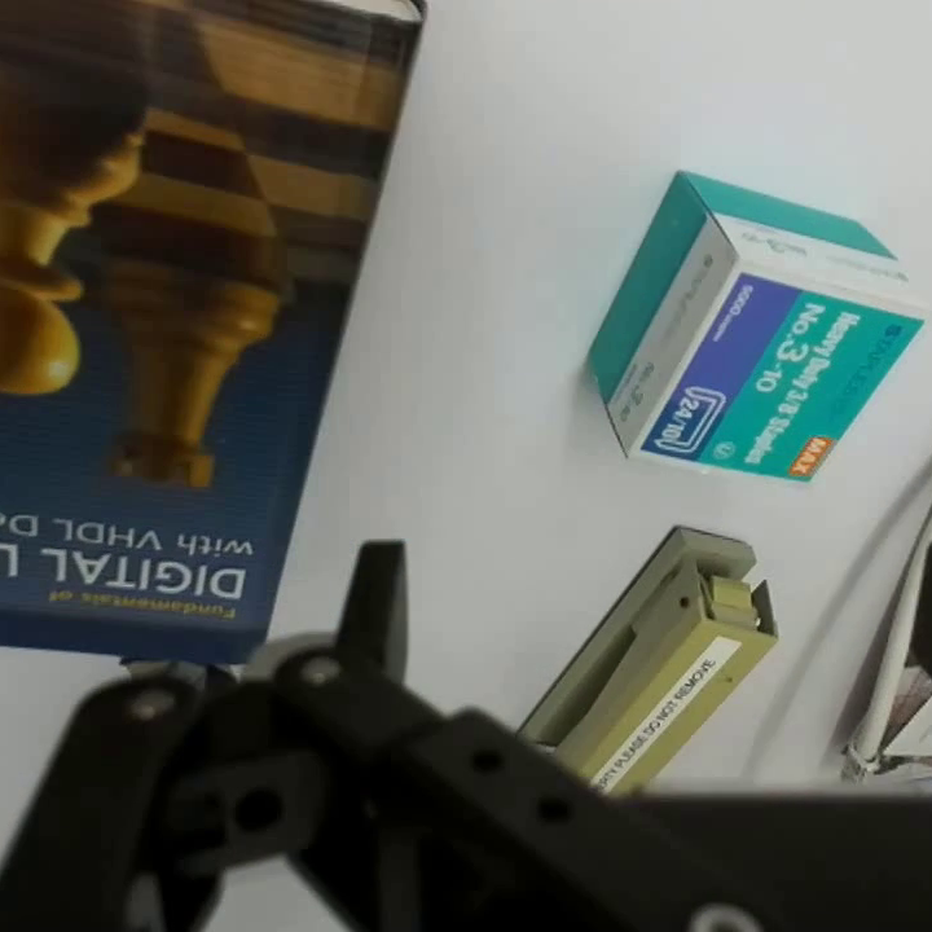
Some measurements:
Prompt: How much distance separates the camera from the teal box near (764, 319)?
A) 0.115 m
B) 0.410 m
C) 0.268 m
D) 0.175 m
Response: C) 0.268 m

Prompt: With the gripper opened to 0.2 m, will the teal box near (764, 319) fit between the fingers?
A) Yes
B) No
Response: A) Yes

